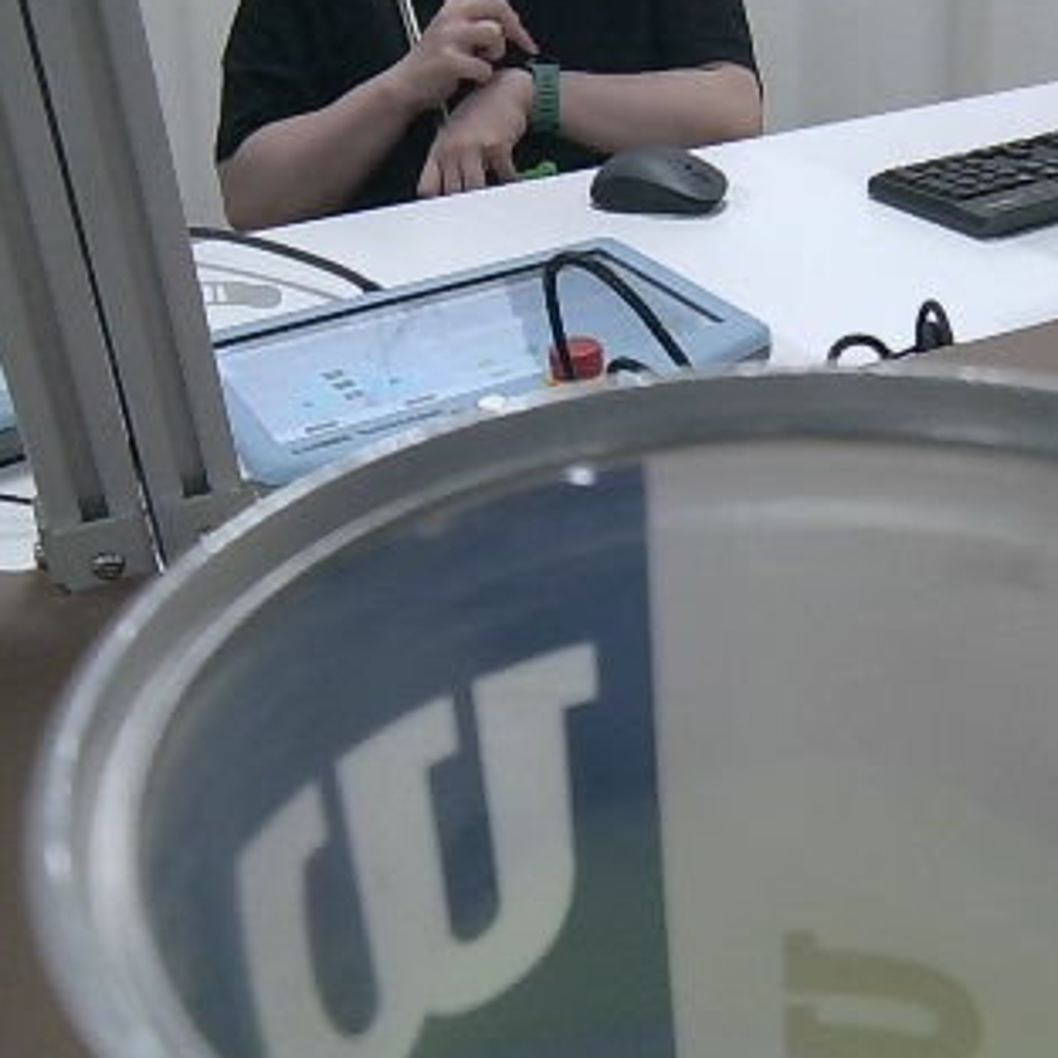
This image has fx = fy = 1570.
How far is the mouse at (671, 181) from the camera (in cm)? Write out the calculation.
Real span ≈ 10.1 cm
Opposite edges: (595, 177), (727, 184)
Apparent span = √((727 − 595)² + (184 − 177)²) = 132 px
Depth = focal length × real span ÷ apparent span = 1570 × 10.1 ÷ 132 = 120.1 cm
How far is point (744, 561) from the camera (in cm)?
16.8
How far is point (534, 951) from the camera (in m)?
0.17
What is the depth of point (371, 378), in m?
0.86
